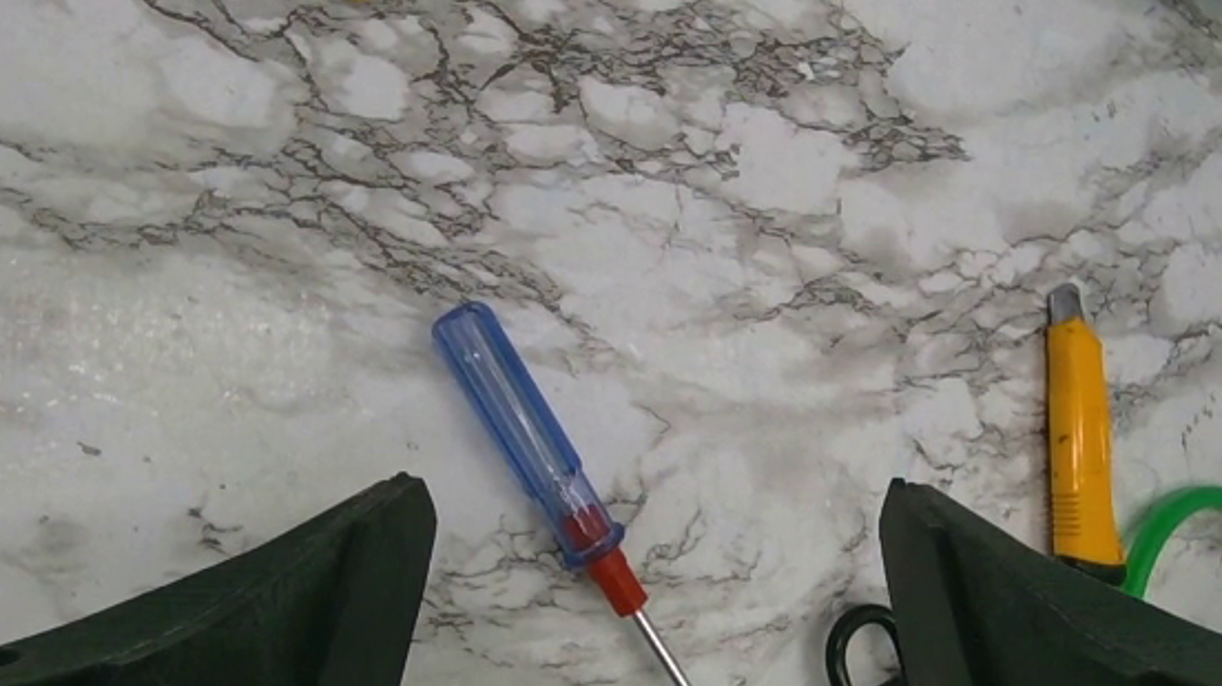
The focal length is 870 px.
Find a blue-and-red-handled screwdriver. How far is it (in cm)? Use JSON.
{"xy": [472, 339], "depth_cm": 28.0}
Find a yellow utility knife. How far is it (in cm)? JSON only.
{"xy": [1081, 503], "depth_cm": 39.6}
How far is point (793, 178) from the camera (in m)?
0.354
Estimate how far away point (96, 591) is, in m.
0.249
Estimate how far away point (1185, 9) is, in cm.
46.5
